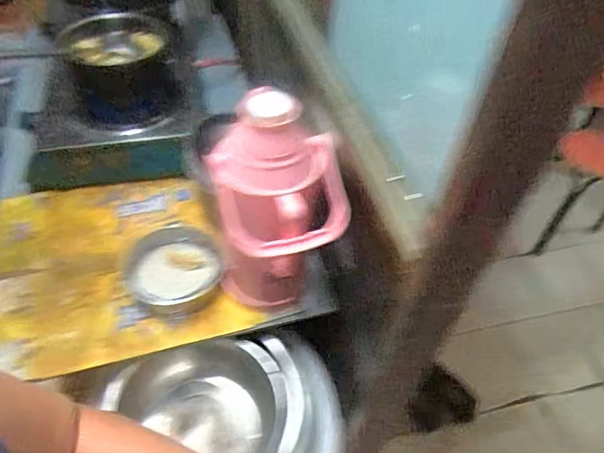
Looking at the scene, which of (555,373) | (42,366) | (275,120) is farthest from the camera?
(555,373)

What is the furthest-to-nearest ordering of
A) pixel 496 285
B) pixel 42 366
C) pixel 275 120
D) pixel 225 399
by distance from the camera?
pixel 496 285 > pixel 225 399 > pixel 42 366 > pixel 275 120

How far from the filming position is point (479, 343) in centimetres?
169.6

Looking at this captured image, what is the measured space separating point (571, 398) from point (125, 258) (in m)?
1.540

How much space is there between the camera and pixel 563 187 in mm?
1816

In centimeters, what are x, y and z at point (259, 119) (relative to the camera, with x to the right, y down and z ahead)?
(-5.3, -13.1, 57.7)

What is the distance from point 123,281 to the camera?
0.828 metres

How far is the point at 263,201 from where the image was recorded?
0.613 meters

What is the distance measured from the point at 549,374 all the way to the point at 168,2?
1.694 metres

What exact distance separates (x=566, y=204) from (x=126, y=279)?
1703mm

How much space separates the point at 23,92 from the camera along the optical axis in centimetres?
122.8

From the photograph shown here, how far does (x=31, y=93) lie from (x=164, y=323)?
2.697ft

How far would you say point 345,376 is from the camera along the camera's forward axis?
95.9 cm

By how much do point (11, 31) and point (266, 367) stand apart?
143.9 cm

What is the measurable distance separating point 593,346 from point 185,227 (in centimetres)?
158.1

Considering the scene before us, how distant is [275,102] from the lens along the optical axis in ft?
1.943

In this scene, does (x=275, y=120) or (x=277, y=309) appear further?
(x=277, y=309)

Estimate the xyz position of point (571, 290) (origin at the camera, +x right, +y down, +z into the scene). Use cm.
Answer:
(106.9, 25.2, 185.5)

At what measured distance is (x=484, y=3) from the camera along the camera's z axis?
2.349 feet

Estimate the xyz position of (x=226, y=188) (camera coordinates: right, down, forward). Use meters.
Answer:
(-0.099, -0.049, 0.615)

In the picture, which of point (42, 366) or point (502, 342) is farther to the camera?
point (502, 342)

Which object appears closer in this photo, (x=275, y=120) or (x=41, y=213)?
(x=275, y=120)

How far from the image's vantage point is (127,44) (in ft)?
2.916
